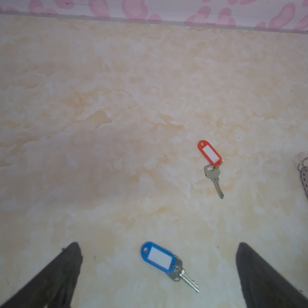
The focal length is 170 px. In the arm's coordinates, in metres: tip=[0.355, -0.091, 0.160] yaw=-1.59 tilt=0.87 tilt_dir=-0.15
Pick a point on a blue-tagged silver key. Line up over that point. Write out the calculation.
Blue-tagged silver key: pixel (164, 259)
Where the gripper would land: (138, 240)
Gap right in the image ≈ 0.034 m
Gap up in the image ≈ -0.022 m
Image right, in the arm's axes = (cos(yaw), sin(yaw)) = (cos(-1.59), sin(-1.59)) = (-0.019, -1.000)
Image up, in the arm's axes = (-sin(yaw), cos(yaw)) = (1.000, -0.019)
Move = gap right × image right + gap up × image up = 0.034 × (-0.019, -1.000) + (-0.022) × (1.000, -0.019) = (-0.023, -0.034) m
Target = tip + move = (0.355, -0.091) + (-0.023, -0.034) = (0.332, -0.125) m
Distance to move = √((-0.023)² + (-0.034)²) = 0.041 m
Lined up before moving (within 0.02 m)? 0.041 ≥ 0.02, so no
